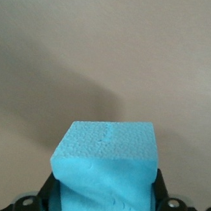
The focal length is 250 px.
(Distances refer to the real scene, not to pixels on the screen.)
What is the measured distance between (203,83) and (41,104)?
0.156m

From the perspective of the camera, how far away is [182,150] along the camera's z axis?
0.812ft

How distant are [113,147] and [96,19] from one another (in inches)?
5.12

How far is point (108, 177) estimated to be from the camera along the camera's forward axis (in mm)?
135

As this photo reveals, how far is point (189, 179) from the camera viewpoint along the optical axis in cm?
25.4

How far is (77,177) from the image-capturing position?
137mm

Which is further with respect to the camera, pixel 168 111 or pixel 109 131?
pixel 168 111

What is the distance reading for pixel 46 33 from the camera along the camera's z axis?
9.09 inches

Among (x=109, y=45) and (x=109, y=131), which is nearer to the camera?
(x=109, y=131)

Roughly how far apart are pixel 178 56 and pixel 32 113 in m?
0.149

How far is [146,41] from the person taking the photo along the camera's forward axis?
0.225 m

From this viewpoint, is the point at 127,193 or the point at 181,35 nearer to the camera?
the point at 127,193

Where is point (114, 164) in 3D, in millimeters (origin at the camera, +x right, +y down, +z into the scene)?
(5, 31, 133)

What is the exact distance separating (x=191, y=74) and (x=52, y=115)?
139 mm

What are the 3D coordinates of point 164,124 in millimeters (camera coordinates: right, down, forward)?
(57, 18, 242)

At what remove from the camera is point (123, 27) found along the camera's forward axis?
8.82 inches

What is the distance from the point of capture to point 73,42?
9.09 inches

